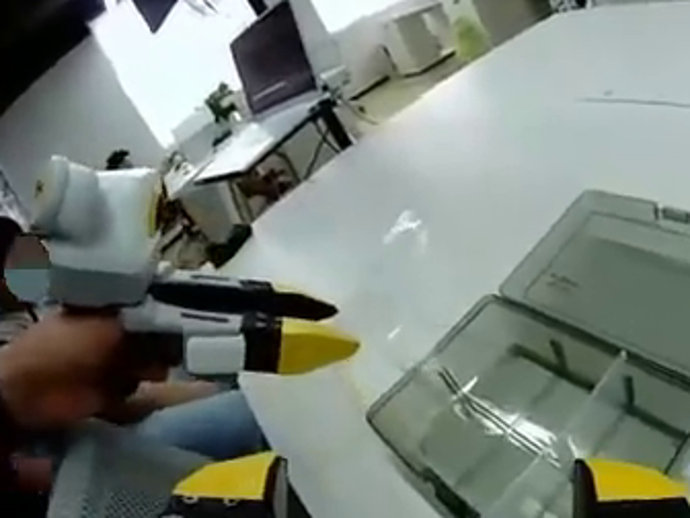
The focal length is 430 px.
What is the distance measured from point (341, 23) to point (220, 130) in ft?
8.658

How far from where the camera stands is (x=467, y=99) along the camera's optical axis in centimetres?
75.3

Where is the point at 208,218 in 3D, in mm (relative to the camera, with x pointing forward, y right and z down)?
(2484, -817, -237)

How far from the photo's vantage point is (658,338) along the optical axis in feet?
0.625

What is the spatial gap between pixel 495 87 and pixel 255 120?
0.662m

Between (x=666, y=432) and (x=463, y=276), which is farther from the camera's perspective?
(x=463, y=276)

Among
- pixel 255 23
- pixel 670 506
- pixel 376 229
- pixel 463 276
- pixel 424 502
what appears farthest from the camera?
pixel 255 23

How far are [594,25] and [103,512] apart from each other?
1147 millimetres

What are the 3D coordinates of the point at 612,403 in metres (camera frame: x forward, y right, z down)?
(0.189, 0.140, 0.078)

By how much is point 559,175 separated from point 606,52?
1.394 ft

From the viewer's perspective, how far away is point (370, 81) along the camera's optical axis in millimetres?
4660

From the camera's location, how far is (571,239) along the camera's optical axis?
0.281 m

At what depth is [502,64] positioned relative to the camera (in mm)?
831

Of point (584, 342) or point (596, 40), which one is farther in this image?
point (596, 40)

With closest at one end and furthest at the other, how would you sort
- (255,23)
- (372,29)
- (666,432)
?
(666,432), (255,23), (372,29)

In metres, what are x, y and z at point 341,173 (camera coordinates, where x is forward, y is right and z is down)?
(0.778, -0.007, -0.154)

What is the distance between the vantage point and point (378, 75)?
4664 mm

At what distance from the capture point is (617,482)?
72 millimetres

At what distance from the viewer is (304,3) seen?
416.3 centimetres

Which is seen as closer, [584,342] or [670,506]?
[670,506]

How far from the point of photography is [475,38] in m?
3.526

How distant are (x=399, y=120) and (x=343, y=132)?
0.273 meters

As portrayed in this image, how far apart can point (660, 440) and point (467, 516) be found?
11.4cm
